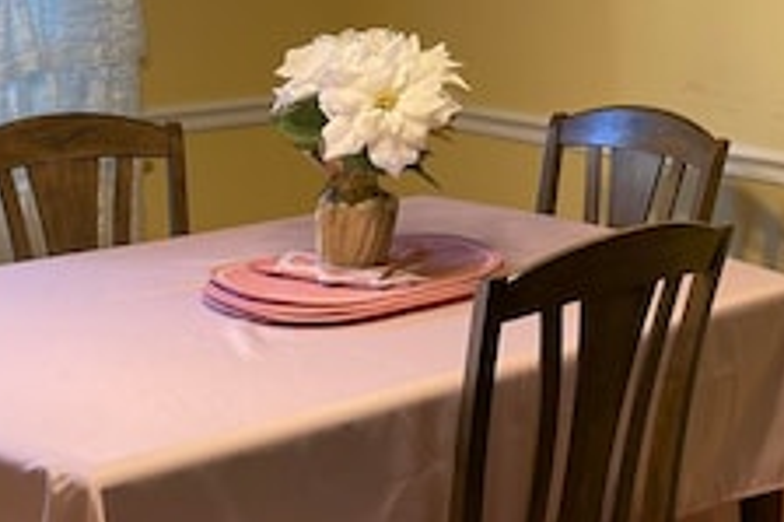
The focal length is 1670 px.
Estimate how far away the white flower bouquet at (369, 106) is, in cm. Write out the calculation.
Opposite edges: (270, 106), (461, 106)
True size ≈ 27.0 cm
Apparent size = 461 − 270 = 191 px
Depth = focal length × true size / apparent size = 1670 × 27.0 / 191 = 236.1 cm
